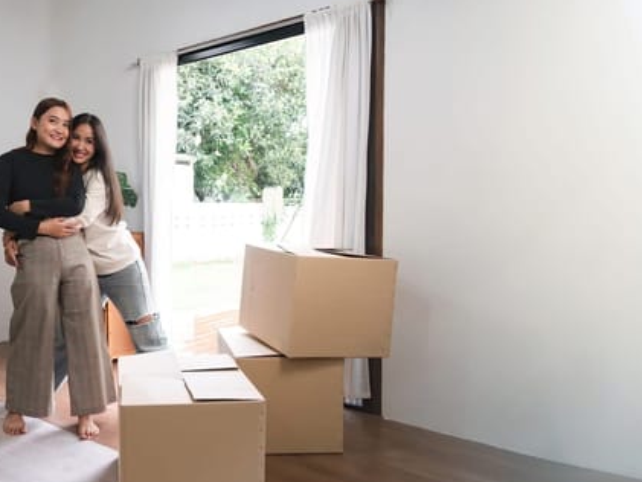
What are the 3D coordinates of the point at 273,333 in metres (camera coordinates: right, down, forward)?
(-0.19, 0.37, 2.37)

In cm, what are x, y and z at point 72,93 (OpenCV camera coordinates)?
(-179, -106, 423)

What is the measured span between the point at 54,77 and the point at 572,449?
13.3ft

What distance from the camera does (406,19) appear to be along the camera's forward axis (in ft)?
8.63

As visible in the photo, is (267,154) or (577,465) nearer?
(577,465)

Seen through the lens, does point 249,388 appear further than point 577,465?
No

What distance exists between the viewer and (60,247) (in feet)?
8.30

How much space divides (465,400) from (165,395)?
1331mm

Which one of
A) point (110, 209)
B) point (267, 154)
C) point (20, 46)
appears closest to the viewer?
point (110, 209)

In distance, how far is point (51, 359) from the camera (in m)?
2.51

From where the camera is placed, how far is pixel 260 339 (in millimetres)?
2517

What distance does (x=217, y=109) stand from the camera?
369cm

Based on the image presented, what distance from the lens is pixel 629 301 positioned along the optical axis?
2133 millimetres

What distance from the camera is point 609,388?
2.17m

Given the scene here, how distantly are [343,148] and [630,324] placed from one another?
1.41 meters

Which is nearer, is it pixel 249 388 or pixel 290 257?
pixel 249 388

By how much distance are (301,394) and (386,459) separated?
1.35ft

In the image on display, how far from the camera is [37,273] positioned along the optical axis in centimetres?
248

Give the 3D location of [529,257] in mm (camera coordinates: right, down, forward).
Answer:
(810, 62, 2341)

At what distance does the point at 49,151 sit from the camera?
2600 mm

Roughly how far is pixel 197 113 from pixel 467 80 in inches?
74.3

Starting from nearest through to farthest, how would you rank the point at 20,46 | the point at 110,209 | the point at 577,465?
the point at 577,465
the point at 110,209
the point at 20,46

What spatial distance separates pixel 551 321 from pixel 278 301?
1047 millimetres
